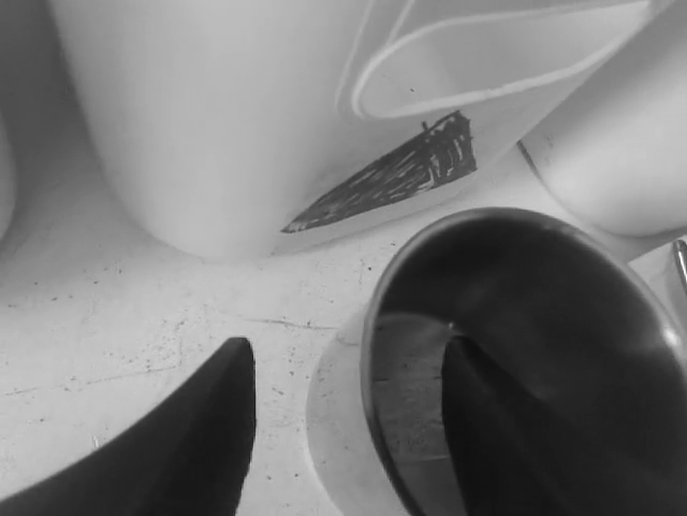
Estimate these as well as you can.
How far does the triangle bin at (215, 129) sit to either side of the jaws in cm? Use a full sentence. The arm's lateral step to align the jaws with the triangle bin at (215, 129) is 2.8 cm to the left.
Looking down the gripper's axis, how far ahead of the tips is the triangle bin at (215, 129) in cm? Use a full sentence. The gripper's remaining advance to be level with the triangle bin at (215, 129) is 0.9 cm.
